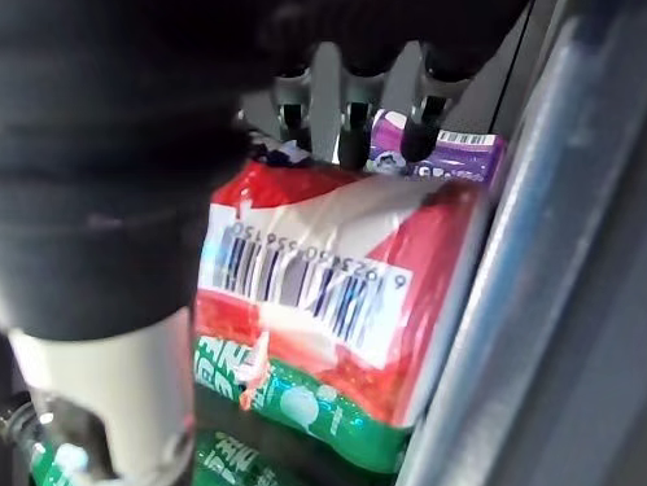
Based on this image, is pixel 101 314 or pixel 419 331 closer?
pixel 101 314

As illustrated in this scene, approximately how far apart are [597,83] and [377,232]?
0.05 meters

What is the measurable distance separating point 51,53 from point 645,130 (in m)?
0.09

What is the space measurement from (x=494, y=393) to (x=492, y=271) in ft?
0.08

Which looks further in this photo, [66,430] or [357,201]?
[357,201]

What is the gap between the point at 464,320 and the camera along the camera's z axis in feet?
0.29

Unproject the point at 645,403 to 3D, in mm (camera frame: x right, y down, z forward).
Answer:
(59, 30, 77)

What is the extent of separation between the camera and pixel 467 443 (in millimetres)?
86

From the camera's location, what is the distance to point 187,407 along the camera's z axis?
76 millimetres

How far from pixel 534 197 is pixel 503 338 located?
0.092 feet

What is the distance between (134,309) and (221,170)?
26 mm

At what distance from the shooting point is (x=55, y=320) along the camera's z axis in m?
0.06

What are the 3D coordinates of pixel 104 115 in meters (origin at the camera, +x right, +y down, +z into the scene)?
(-0.026, -0.015, 0.045)

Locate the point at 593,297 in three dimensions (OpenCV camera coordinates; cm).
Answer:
(4.9, 1.0, 7.6)

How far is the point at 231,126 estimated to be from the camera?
0.195ft

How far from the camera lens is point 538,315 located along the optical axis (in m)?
0.08

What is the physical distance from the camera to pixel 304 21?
0.07m

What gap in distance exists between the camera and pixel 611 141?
72 millimetres

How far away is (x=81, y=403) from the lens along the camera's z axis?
64mm

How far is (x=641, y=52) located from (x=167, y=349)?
0.10m

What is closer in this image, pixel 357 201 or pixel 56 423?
pixel 56 423
